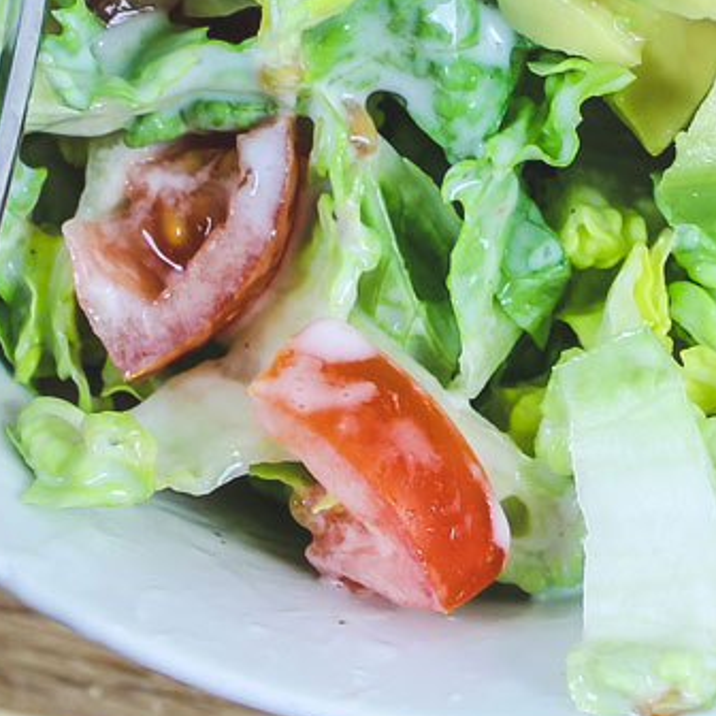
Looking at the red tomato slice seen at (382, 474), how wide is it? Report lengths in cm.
1.9 cm
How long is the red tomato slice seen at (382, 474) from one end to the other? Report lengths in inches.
1.3 in
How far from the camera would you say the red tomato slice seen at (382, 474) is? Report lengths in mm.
280 mm
